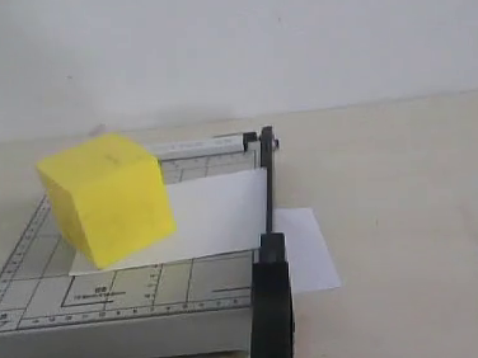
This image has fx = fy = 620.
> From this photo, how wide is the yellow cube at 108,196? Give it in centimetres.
8.0 cm
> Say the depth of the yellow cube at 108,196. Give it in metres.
0.394 m
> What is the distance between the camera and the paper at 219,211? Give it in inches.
17.9 in
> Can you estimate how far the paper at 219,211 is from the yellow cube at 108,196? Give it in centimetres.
8.8 cm
